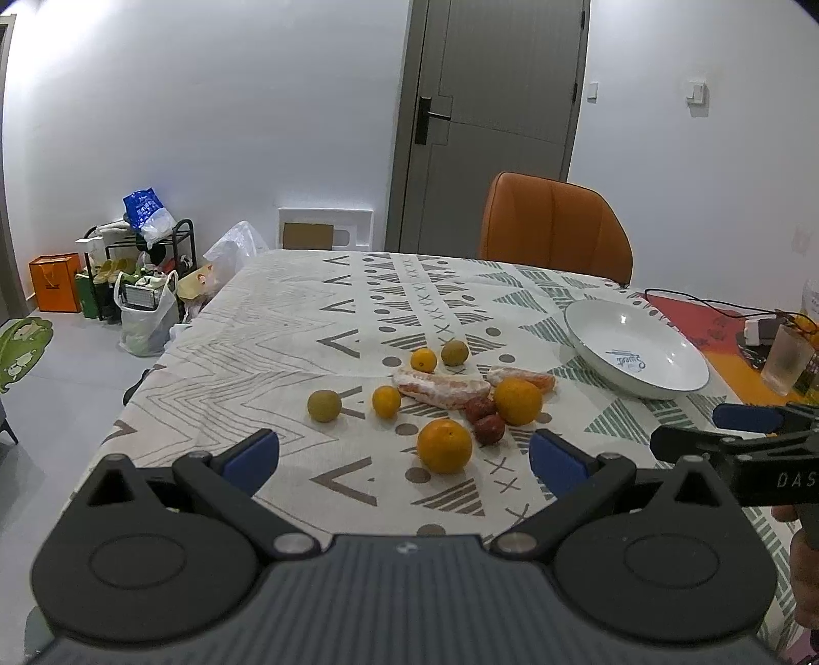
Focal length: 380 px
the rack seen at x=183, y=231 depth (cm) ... 159.1
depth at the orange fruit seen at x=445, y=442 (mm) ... 247
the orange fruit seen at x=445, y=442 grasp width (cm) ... 3.8
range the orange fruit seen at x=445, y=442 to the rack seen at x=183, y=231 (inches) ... 72.9
